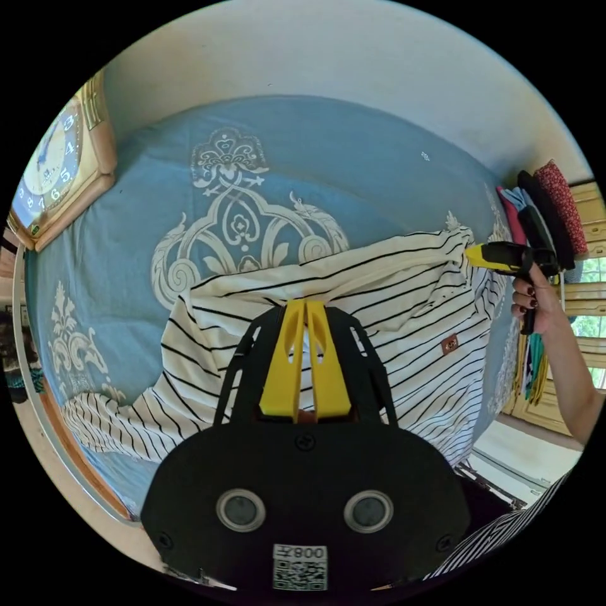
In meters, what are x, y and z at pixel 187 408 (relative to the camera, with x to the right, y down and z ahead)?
(-0.163, 0.137, 0.186)

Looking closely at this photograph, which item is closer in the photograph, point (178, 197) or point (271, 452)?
point (271, 452)

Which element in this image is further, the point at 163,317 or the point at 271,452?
the point at 163,317

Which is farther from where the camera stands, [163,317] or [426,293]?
[426,293]

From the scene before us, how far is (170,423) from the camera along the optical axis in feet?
0.601

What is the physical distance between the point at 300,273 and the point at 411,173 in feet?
1.144

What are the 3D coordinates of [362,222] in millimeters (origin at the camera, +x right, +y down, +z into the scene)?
(88, -136, 254)

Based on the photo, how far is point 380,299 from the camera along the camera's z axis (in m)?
0.253

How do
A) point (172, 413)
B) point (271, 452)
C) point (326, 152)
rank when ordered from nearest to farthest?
point (271, 452) → point (172, 413) → point (326, 152)

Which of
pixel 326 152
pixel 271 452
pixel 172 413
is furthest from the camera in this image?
pixel 326 152

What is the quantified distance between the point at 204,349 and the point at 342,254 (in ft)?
0.737

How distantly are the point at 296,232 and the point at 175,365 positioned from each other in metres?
0.233

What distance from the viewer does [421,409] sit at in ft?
0.911

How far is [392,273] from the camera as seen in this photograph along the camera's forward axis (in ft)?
0.837

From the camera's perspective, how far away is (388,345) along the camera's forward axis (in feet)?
0.843

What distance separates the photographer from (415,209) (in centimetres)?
27.7

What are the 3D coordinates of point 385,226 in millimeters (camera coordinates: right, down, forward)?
(132, -137, 262)

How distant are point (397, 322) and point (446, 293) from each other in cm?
14.2

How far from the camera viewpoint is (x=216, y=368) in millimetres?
206

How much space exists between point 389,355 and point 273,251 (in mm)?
234

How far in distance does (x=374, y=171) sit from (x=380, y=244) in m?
0.159

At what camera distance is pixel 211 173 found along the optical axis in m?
0.204

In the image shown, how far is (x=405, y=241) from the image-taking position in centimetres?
25.8
